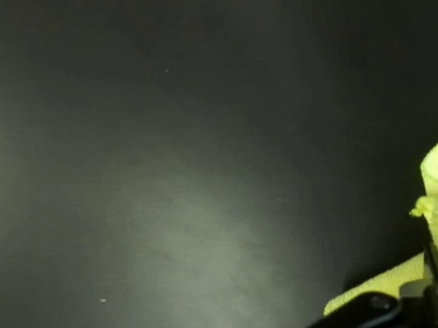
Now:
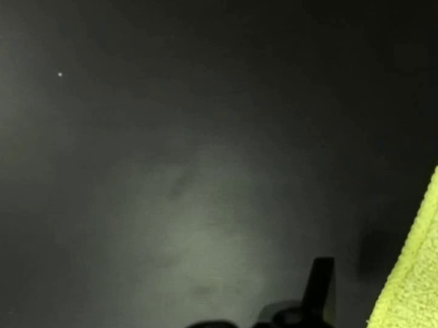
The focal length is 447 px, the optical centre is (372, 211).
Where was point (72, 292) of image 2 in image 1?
[350, 160]
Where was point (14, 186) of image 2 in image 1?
[278, 67]
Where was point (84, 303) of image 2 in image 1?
[364, 168]
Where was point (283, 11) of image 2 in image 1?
out of view
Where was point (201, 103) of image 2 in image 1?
out of view
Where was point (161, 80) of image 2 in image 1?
out of view
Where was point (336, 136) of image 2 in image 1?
out of view
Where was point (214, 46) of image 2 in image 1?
out of view
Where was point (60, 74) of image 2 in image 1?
out of view
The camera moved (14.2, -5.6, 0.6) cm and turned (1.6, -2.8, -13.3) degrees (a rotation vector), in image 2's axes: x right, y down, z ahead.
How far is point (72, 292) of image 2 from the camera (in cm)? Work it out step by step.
Same point in image 1: (350, 160)
Lens distortion: small
With the camera's turn undone = (350, 160) rotated by (-1.6, 2.8, 13.3) degrees = (383, 171)
Disparity in x = 383 - 72 = 311 px
Pixels from centre = 383 - 372 = 11 px
Depth = (focal length * move right - pixels from centre * move ahead) / disparity = (447 * 14.2 - 11 * 0.6) / 311 = (6347.4 - 6.6) / 311 = 6340.8 / 311 = 20.4 cm
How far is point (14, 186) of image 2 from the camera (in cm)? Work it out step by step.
Same point in image 1: (278, 67)
Lens distortion: small
With the camera's turn undone = (278, 67) rotated by (-1.6, 2.8, 13.3) degrees = (335, 67)
Disparity in x = 335 - 14 = 321 px
Pixels from centre = 335 - 372 = -37 px
Depth = (focal length * move right - pixels from centre * move ahead) / disparity = (447 * 14.2 - (-37) * 0.6) / 321 = (6347.4 - (-22.2)) / 321 = 6369.6 / 321 = 19.8 cm
